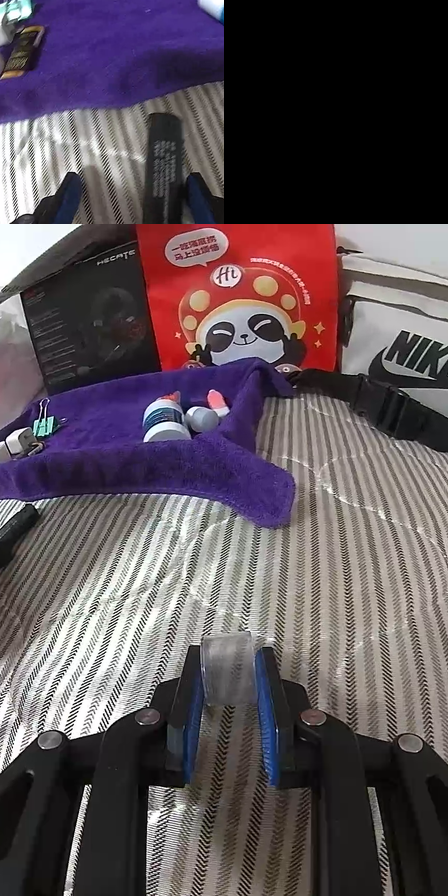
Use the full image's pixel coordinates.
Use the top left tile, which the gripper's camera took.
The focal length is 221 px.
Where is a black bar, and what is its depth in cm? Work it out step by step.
Location: (164, 180)
Endpoints: (144, 180), (184, 183)
Size in the image = √((184 − 144)² + (183 − 180)²) = 40 px
Real size ≈ 2.3 cm
Depth = focal length × real size / size in the image = 221 × 2.3 / 40 = 12.7 cm
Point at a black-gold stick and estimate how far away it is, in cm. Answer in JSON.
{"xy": [24, 49], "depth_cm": 16.1}
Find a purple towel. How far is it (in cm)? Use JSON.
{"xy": [119, 43], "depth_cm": 17.1}
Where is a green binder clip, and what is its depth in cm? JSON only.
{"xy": [17, 9], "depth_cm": 19.0}
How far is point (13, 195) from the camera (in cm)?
12.1
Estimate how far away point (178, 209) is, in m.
0.112
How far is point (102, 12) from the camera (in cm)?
19.4
